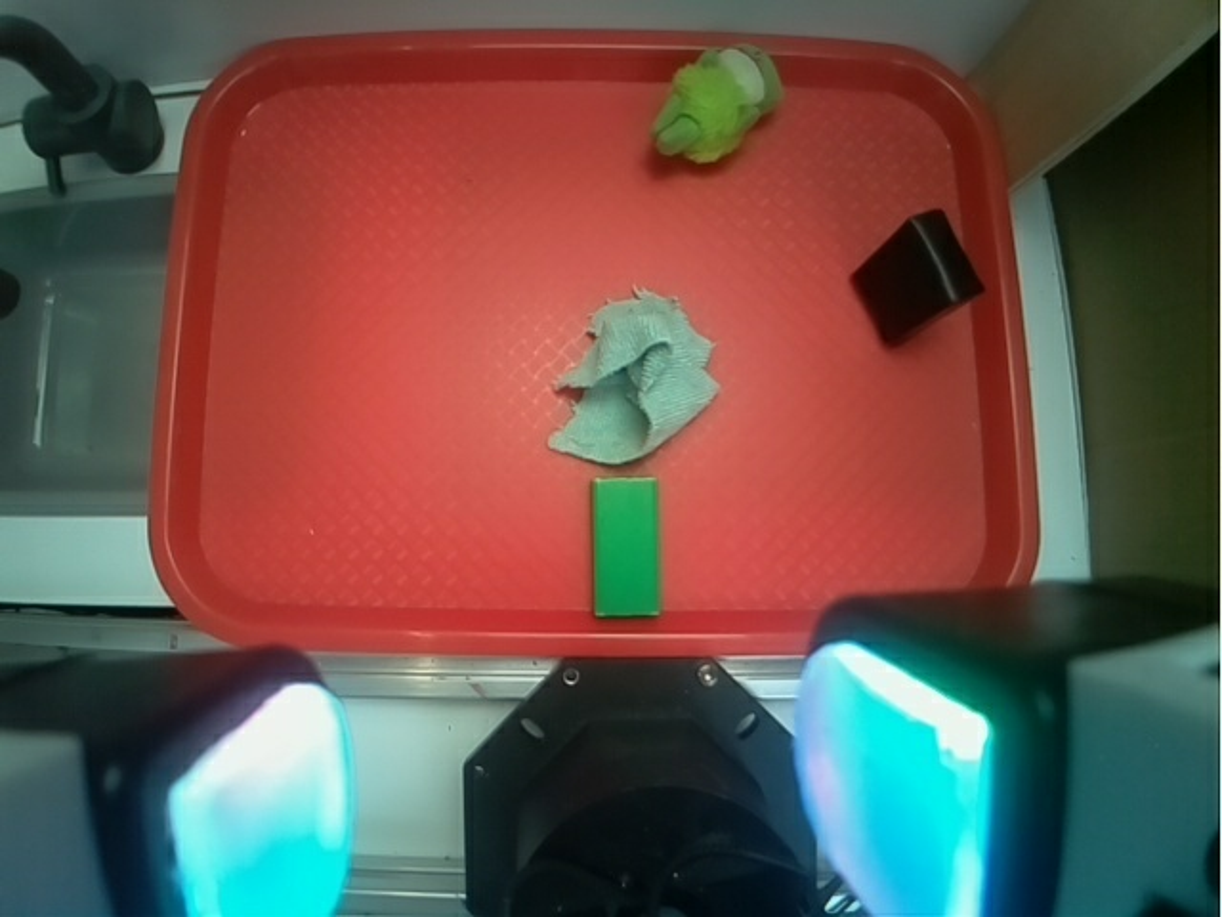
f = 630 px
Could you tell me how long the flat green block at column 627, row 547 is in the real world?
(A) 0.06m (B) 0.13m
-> (A) 0.06m
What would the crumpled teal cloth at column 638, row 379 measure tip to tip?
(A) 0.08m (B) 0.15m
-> (A) 0.08m
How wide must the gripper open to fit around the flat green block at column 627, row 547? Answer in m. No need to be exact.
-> 0.03m.
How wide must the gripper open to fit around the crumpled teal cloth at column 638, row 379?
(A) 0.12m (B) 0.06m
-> (B) 0.06m
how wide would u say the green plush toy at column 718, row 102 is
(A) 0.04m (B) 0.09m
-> (A) 0.04m
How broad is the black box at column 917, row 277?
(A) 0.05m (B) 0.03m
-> (A) 0.05m
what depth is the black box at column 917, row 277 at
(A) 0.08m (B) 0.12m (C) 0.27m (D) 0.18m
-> (C) 0.27m
